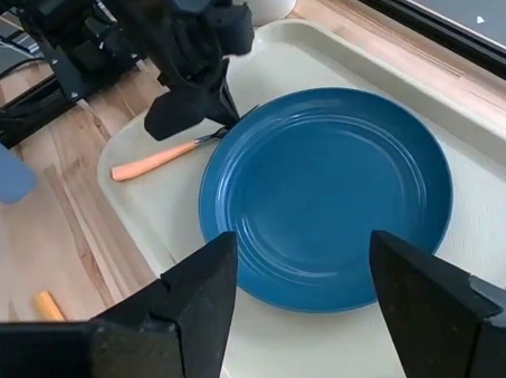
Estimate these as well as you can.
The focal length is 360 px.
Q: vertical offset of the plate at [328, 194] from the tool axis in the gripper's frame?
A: Down by 0.087 m
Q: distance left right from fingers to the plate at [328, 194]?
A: Right by 0.047 m
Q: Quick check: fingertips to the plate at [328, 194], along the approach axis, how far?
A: 0.253 m
